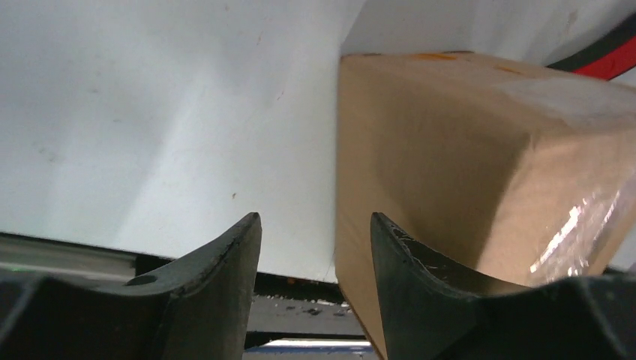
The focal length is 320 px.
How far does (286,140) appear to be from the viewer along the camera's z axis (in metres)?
0.190

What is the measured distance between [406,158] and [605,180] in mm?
72

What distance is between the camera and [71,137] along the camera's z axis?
0.481 ft

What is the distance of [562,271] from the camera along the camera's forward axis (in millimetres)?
144

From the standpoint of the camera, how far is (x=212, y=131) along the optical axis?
0.170 m

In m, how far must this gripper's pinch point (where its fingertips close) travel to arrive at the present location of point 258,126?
0.065

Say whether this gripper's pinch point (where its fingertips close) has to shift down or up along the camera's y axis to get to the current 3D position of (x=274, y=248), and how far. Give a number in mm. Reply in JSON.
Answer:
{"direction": "down", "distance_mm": 30}

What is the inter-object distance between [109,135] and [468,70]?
172 millimetres

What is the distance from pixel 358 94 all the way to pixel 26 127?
15.1 centimetres

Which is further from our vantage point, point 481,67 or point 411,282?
point 481,67

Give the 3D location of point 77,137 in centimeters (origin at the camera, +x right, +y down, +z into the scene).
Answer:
(-11.2, -2.0, 14.8)

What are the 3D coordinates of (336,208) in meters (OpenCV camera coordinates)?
(0.011, 0.019, 0.231)

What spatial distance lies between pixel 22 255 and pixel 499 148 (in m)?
0.220

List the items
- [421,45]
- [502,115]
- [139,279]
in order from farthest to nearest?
[421,45], [502,115], [139,279]

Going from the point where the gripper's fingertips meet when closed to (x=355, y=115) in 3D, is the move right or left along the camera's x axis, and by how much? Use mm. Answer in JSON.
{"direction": "right", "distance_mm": 21}

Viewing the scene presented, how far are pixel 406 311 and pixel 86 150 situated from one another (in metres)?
0.157

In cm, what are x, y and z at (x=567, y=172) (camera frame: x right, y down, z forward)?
(7.9, -0.3, 10.3)

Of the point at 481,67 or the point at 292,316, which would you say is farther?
the point at 292,316

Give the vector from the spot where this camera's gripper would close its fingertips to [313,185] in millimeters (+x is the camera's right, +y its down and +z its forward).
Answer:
(-2, -15, 65)

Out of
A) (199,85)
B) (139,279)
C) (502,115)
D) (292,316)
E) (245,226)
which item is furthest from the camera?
(292,316)

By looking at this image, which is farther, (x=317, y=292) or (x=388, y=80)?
(x=317, y=292)

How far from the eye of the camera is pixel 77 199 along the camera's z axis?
0.161 meters

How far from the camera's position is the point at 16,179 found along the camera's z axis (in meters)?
0.146

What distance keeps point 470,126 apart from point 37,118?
174mm

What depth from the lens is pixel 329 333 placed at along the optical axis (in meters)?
0.306

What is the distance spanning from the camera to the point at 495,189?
0.099m

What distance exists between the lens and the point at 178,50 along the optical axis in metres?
0.146
